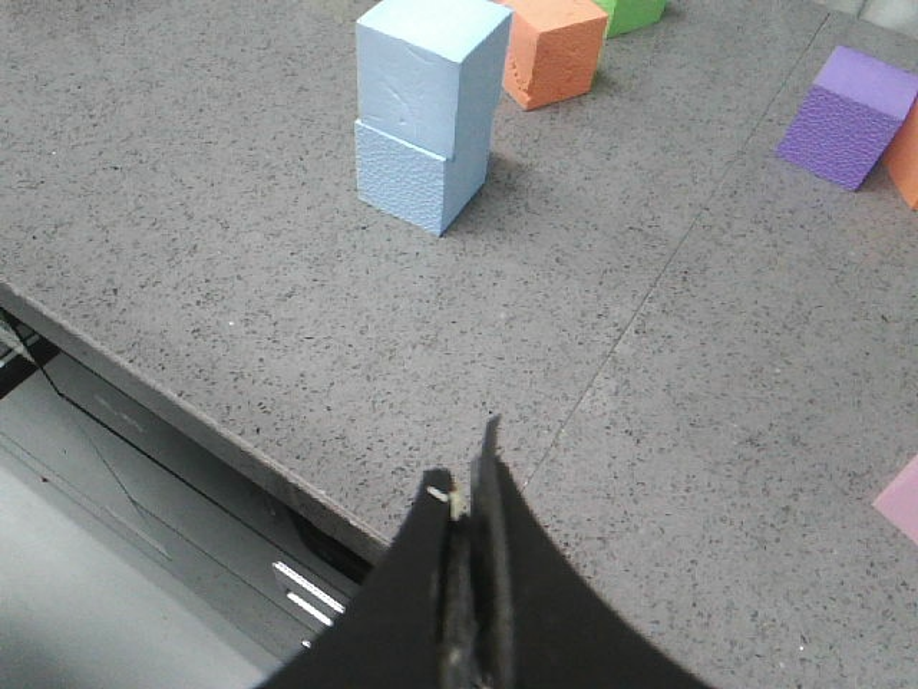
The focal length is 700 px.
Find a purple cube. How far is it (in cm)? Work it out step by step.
Location: (858, 101)
Endpoints: (807, 93), (891, 140)
Size in pixels = sqrt((891 - 807)^2 + (140 - 93)^2) = 96 px
True size ≈ 6.0 cm
Depth = focal length * true size / size in pixels = 700 * 6.0 / 96 = 43.8 cm
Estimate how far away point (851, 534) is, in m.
0.34
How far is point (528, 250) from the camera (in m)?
0.43
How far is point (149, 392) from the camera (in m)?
0.36
